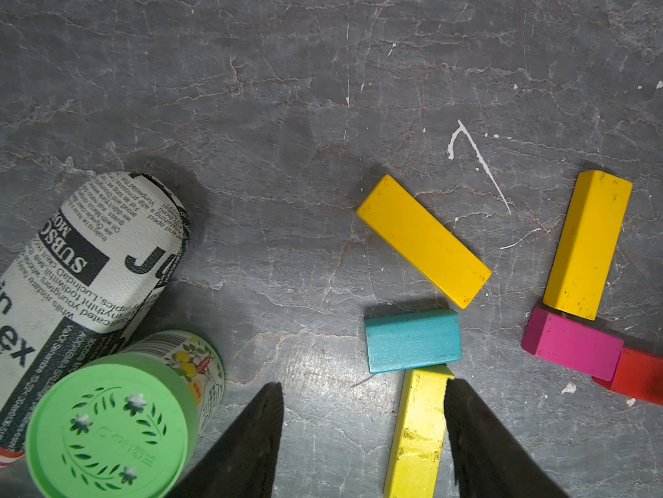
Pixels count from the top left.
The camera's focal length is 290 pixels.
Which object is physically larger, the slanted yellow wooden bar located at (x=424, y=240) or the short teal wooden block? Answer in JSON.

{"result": "slanted yellow wooden bar"}

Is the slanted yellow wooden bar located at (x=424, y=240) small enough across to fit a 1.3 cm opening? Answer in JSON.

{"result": false}

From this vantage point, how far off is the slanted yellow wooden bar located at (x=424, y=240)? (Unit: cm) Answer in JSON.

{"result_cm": 18.2}

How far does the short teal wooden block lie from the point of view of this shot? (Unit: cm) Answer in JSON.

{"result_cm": 18.3}

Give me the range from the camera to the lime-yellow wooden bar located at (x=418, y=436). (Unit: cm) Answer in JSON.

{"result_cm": 18.6}

